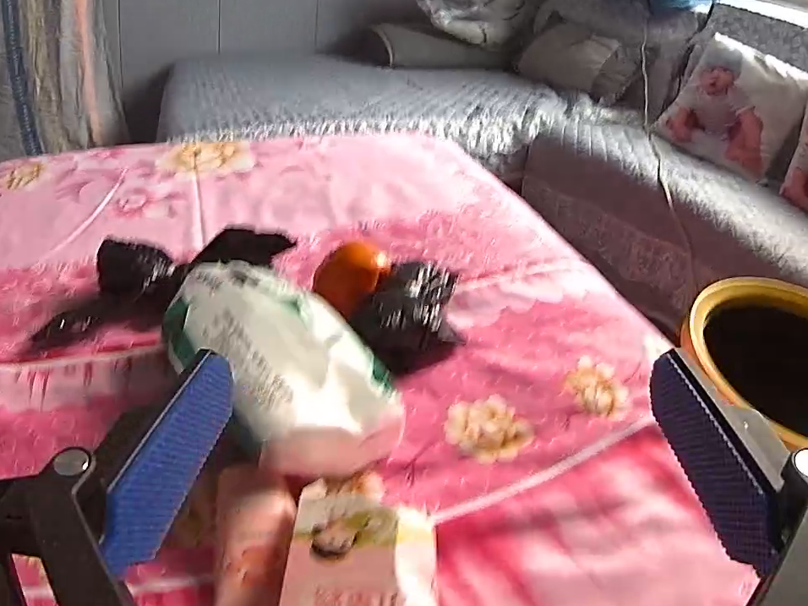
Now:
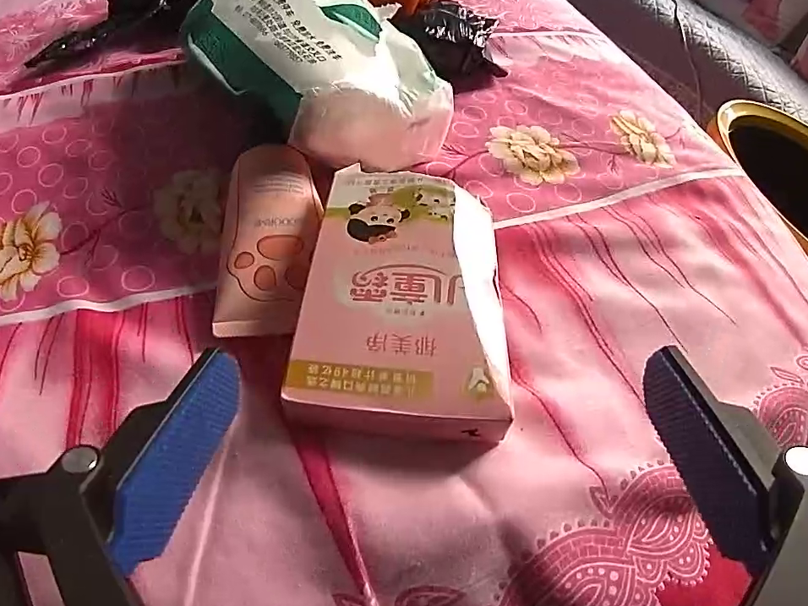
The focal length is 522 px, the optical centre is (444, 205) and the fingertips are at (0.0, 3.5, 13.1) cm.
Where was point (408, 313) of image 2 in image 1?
out of view
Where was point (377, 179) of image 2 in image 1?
[334, 503]
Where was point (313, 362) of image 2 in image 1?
out of view
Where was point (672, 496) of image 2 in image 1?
out of view
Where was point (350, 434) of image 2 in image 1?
out of view
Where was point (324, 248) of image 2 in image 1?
[292, 568]
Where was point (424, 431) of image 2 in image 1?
out of view
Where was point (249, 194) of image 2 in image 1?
[232, 511]
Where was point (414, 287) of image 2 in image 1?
[362, 601]
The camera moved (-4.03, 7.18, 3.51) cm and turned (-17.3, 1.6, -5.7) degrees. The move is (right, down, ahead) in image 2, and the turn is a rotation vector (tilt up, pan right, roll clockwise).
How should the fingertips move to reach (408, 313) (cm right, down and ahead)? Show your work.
Match in image 1: out of view, so can't triangulate
Depth by eye ≈ 15.2 cm
Right of the camera = (x − centre x) × depth / focal length = (408 − 444) × 15.2 / 522 = -1.0 cm
Down from the camera = (y − centre y) × depth / focal length = (313 − 205) × 15.2 / 522 = 3.1 cm
From the fingertips = (right, down, depth) − fingertips = (-1.0, 3.1, 15.2) − (0.0, 3.5, 13.1) = (-1.0, -0.4, 2.1) cm
If I closed now, would that point be between the fingertips? no
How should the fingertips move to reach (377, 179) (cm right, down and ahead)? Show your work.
Match in image 1: (334, 503)
Lens distortion: too large to triangulate
Depth by eye ≈ 19.6 cm
Right of the camera = (x − centre x) × depth / focal length = (377 − 444) × 19.6 / 522 = -2.5 cm
Down from the camera = (y − centre y) × depth / focal length = (179 − 205) × 19.6 / 522 = -1.0 cm
From the fingertips = (right, down, depth) − fingertips = (-2.5, -1.0, 19.6) − (0.0, 3.5, 13.1) = (-2.5, -4.5, 6.5) cm
If I closed now, would that point be between the fingertips? no
